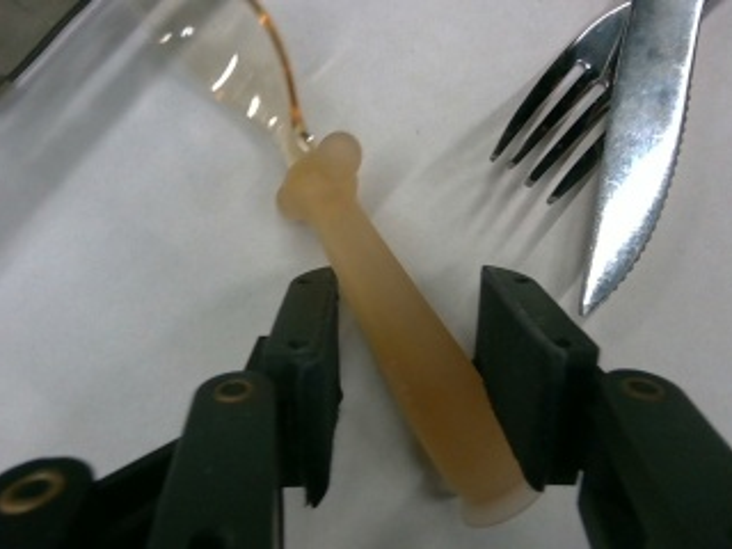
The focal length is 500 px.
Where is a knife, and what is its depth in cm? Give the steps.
Location: (648, 104)
Edge pixels: (607, 151), (673, 162)
Apparent span = sqrt((673 - 607)^2 + (162 - 151)^2) = 67 px
Actual span ≈ 1.5 cm
Distance from the camera = focal length * actual span / apparent span = 500 * 1.5 / 67 = 11.2 cm
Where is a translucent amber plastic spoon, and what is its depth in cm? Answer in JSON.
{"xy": [223, 30], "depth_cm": 11.6}
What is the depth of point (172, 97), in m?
0.12
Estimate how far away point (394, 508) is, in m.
0.11
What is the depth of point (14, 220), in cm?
11.1
